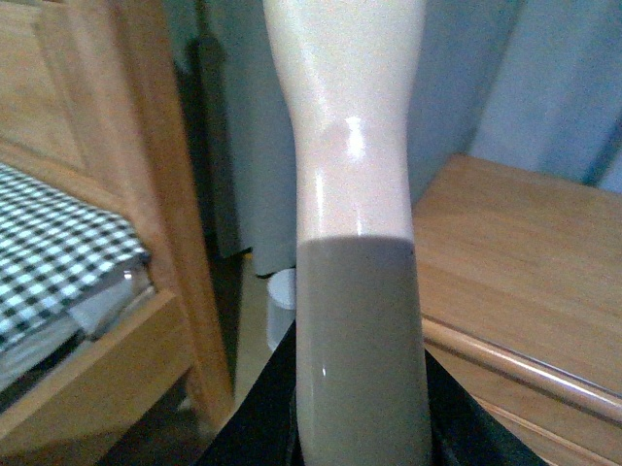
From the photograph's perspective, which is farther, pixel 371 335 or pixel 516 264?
pixel 516 264

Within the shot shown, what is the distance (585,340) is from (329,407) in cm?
44.1

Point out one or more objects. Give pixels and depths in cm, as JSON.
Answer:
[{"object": "brush handle", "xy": [355, 223], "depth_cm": 7.1}, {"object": "wooden bedside cabinet", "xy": [525, 263], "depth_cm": 48.0}]

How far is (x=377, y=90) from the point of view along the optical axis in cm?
8.1

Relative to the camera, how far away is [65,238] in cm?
39.8

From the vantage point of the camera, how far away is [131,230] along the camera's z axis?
419 millimetres

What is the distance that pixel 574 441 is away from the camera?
391 millimetres

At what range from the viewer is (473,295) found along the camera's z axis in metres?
0.44

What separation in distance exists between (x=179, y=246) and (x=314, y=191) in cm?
36.2

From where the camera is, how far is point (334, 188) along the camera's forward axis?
74 millimetres

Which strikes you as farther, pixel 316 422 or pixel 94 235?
pixel 94 235

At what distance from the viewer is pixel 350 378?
0.06m

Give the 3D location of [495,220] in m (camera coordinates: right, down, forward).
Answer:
(0.264, -0.024, 0.553)

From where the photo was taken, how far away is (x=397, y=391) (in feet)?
0.21

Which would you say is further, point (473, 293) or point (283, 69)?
point (473, 293)

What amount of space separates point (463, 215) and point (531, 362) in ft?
0.81

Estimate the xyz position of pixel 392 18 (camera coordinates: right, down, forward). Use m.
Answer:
(0.018, -0.048, 0.085)
